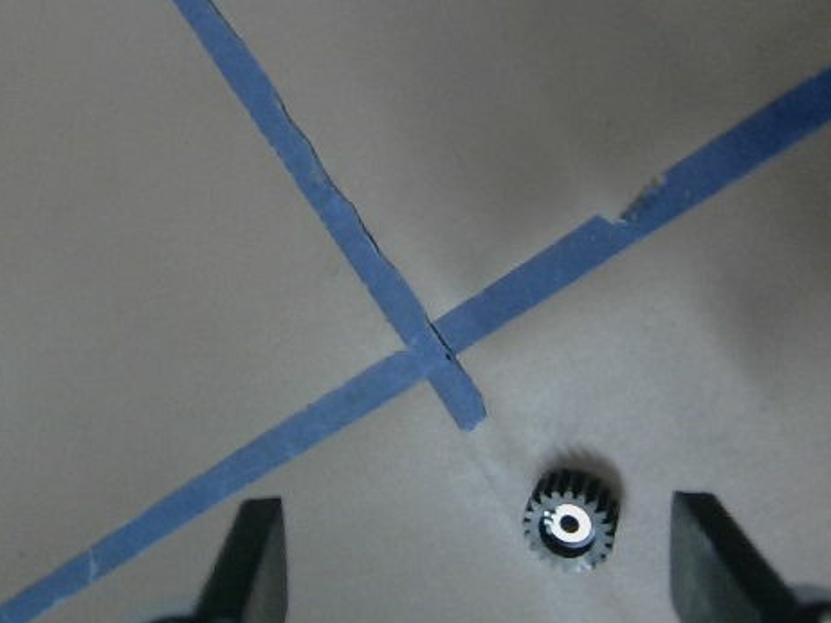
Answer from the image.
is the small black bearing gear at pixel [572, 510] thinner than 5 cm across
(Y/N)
Y
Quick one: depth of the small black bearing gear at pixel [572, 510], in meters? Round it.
0.20 m.
